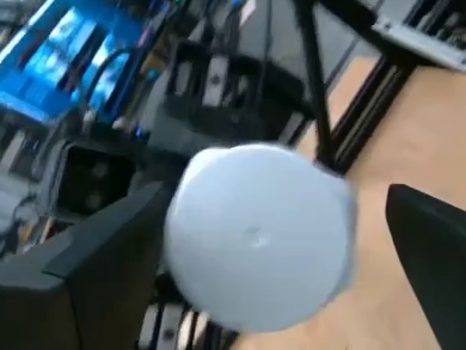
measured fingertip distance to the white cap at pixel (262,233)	31 mm.
